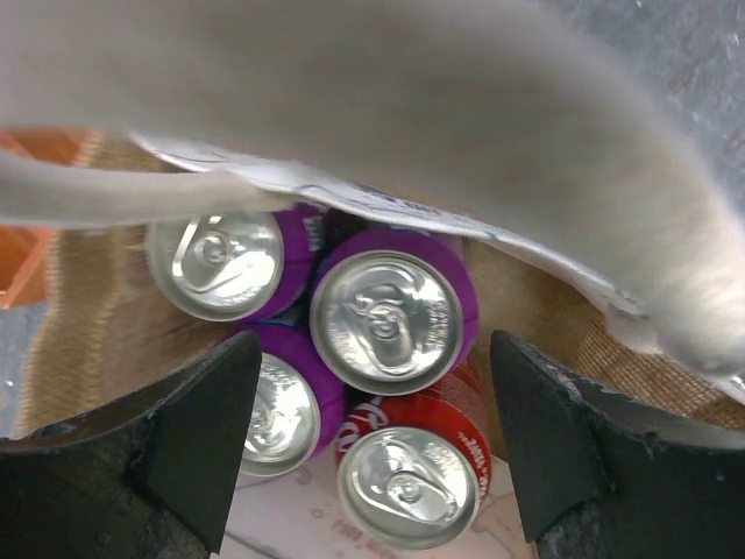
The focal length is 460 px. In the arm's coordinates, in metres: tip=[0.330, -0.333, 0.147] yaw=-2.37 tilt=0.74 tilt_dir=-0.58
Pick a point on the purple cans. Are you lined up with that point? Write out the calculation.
Purple cans: at (390, 320)
Going straight down, the gripper lands at: (380, 326)
Offset right in the picture ≈ 0.004 m
Offset up in the picture ≈ 0.003 m
Picture right, in the arm's axes = (cos(yaw), sin(yaw)) = (cos(-2.37), sin(-2.37)) = (-0.717, -0.697)
Picture up, in the arm's axes = (-sin(yaw), cos(yaw)) = (0.697, -0.717)
Move = offset right · picture right + offset up · picture up = 0.004 · (-0.717, -0.697) + 0.003 · (0.697, -0.717) = (-0.001, -0.005) m
New position = tip + move = (0.330, -0.333) + (-0.001, -0.005) = (0.329, -0.338) m
Distance to move = √((-0.001)² + (-0.005)²) = 0.005 m
Lined up (within 0.02 m)? 0.005 < 0.02, so yes
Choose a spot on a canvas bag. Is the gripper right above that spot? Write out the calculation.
Canvas bag: at (82, 291)
Going straight down, the gripper lands at: (380, 326)
Offset right in the picture ≈ -0.108 m
Offset up in the picture ≈ 0.013 m
Picture right, in the arm's axes = (cos(yaw), sin(yaw)) = (cos(-2.37), sin(-2.37)) = (-0.717, -0.697)
Picture up, in the arm's axes = (-sin(yaw), cos(yaw)) = (0.697, -0.717)
Move = offset right · picture right + offset up · picture up = -0.108 · (-0.717, -0.697) + 0.013 · (0.697, -0.717) = (0.086, 0.066) m
New position = tip + move = (0.330, -0.333) + (0.086, 0.066) = (0.416, -0.267) m
Distance to move = √(0.086² + 0.066²) = 0.108 m
Lined up (within 0.02 m)? 0.108 ≥ 0.02, so no
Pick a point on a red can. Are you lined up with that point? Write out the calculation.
Red can: at (413, 480)
Going straight down, the gripper lands at: (380, 326)
Offset right in the picture ≈ 0.012 m
Offset up in the picture ≈ -0.058 m
Picture right, in the arm's axes = (cos(yaw), sin(yaw)) = (cos(-2.37), sin(-2.37)) = (-0.717, -0.697)
Picture up, in the arm's axes = (-sin(yaw), cos(yaw)) = (0.697, -0.717)
Move = offset right · picture right + offset up · picture up = 0.012 · (-0.717, -0.697) + (-0.058) · (0.697, -0.717) = (-0.049, 0.033) m
New position = tip + move = (0.330, -0.333) + (-0.049, 0.033) = (0.281, -0.300) m
Distance to move = √((-0.049)² + 0.033²) = 0.059 m
Lined up (within 0.02 m)? 0.059 ≥ 0.02, so no
